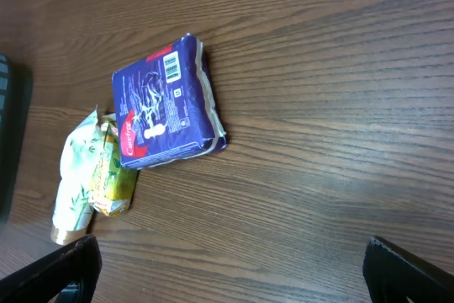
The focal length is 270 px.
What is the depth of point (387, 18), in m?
0.253
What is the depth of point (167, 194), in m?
0.363
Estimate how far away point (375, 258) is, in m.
0.088
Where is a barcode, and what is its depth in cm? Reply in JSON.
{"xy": [171, 67], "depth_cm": 29.6}
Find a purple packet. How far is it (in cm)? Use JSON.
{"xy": [168, 122], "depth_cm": 29.4}
